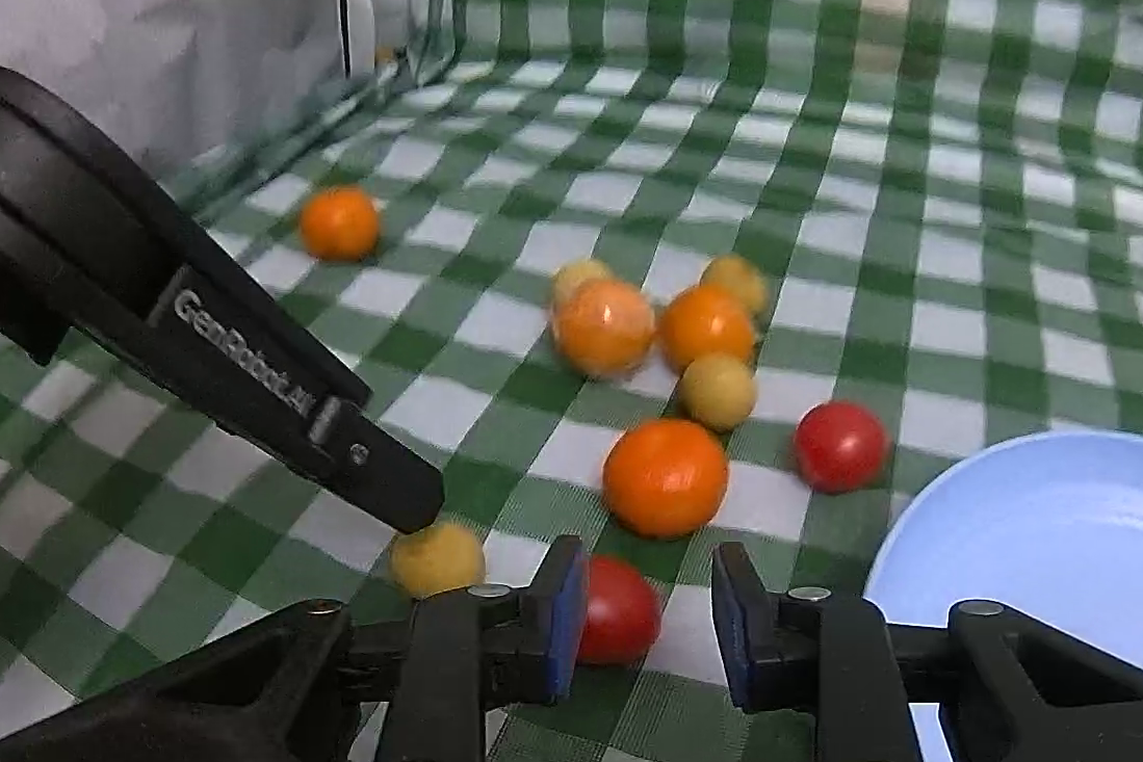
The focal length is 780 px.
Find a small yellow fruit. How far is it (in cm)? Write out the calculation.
Pixel: (718, 389)
Endpoints: (686, 371), (751, 410)
Apparent size = √((751 − 686)² + (410 − 371)²) = 76 px
Real size ≈ 2.8 cm
Depth = focal length × real size ÷ apparent size = 780 × 2.8 ÷ 76 = 28.7 cm
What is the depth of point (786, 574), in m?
0.234
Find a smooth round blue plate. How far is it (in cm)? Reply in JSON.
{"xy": [1134, 544], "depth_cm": 23.2}
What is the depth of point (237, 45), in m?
0.403
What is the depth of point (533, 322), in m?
0.333
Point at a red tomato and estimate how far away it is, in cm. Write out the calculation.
Pixel: (839, 441)
Endpoints: (794, 456), (887, 435)
Apparent size = √((887 − 794)² + (456 − 435)²) = 95 px
Real size ≈ 3.3 cm
Depth = focal length × real size ÷ apparent size = 780 × 3.3 ÷ 95 = 27.1 cm
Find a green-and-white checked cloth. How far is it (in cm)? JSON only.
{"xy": [1059, 28], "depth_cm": 45.4}
